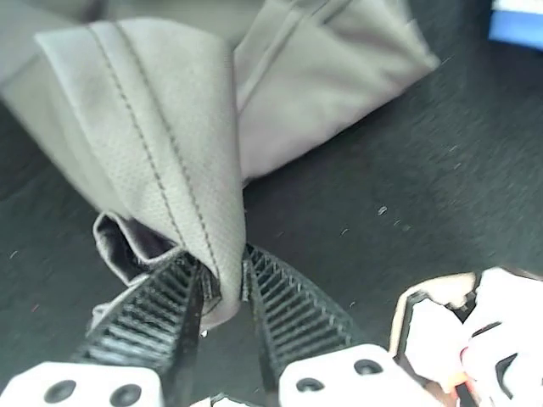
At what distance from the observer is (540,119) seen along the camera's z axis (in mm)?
216

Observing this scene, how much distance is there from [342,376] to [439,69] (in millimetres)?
191

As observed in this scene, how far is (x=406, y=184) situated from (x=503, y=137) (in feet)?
0.19

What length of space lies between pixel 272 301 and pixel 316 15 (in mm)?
159

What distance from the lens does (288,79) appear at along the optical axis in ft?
0.68

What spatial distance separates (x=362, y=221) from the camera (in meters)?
0.23

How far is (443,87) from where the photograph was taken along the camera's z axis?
21.4 centimetres

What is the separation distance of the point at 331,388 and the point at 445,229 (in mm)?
187

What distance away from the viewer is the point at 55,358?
0.26 m

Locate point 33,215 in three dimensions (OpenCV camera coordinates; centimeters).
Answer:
(-14.0, 1.1, 23.8)

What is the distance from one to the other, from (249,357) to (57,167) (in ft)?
0.55

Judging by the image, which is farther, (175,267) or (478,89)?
(478,89)

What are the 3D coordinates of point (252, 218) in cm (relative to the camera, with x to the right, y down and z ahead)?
(-0.5, 1.2, 23.3)

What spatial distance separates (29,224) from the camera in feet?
0.79

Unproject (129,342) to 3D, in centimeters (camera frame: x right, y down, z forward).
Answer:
(-2.9, 3.2, 8.5)

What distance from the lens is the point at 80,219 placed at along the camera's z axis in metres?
0.24

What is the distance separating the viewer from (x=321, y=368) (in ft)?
0.26

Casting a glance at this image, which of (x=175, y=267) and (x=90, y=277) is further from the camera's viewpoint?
(x=90, y=277)

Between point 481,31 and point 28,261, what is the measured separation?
11.75 inches

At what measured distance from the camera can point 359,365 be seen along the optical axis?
0.08 m
